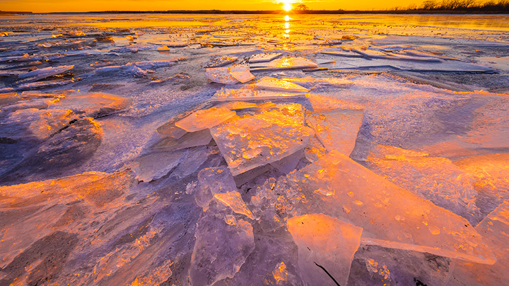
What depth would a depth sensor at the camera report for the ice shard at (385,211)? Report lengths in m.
0.740 m

